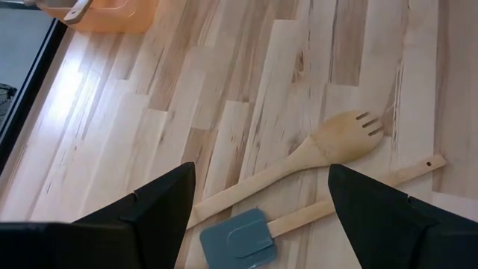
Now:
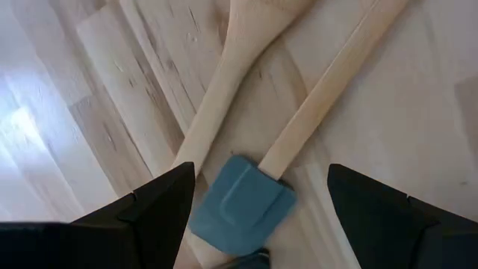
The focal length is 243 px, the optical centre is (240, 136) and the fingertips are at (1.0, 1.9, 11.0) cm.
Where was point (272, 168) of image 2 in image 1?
[273, 229]
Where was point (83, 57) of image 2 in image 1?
[219, 112]
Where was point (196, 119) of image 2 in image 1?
[250, 178]
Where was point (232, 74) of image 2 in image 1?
[284, 169]
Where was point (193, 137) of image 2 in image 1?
[242, 186]
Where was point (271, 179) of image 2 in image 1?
[269, 234]
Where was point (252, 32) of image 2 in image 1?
[306, 157]
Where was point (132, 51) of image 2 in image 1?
[244, 126]
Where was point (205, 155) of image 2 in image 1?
[241, 198]
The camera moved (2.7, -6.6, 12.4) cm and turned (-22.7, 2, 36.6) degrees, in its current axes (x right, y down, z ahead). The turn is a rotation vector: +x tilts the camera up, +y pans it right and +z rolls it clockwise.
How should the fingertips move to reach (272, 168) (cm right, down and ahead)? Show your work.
In image 1: (273, 229)
Lens distortion: small
Corrected for the turn = (273, 229) rotated by (22.7, -2, -36.6) degrees = (281, 102)
Shift in y = 102 − 168 = -66 px
Pixels from centre = 102 − 136 = -34 px
Depth = (focal length × move down − pixels from centre × move ahead) ÷ shift = (243 × (-6.6) − (-34) × 12.4) ÷ (-66) = (-1603.8 − (-421.6)) ÷ (-66) = -1182.2 ÷ (-66) = 17.9 cm
Right of the camera = (x − centre x) × depth ÷ focal length = (272 − 240) × 17.9 ÷ 243 = 2.4 cm
Down from the camera = (y − centre y) × depth ÷ focal length = (168 − 136) × 17.9 ÷ 243 = 2.4 cm
From the fingertips = (right, down, depth) − fingertips = (2.4, 2.4, 17.9) − (1.0, 1.9, 11.0) = (1.4, 0.5, 6.9) cm
Between the fingers? no
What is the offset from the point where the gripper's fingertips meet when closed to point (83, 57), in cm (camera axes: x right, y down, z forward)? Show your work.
In image 1: (219, 112)
Lens distortion: small
Corrected for the turn = (219, 112) rotated by (22.7, -2, -36.6) degrees = (164, 35)
Shift in x = 164 − 83 = 81 px
Pixels from centre = 164 − 240 = -76 px
Depth = (focal length × move right − pixels from centre × move ahead) ÷ shift = (243 × 2.7 − (-76) × 12.4) ÷ 81 = (656.1 − (-942.4)) ÷ 81 = 1598.5 ÷ 81 = 19.7 cm
Right of the camera ≈ -12.9 cm
Down from the camera ≈ -6.6 cm
From the fingertips = (right, down, depth) − fingertips = (-12.9, -6.6, 19.7) − (1.0, 1.9, 11.0) = (-13.9, -8.5, 8.7) cm
Between the fingers? no
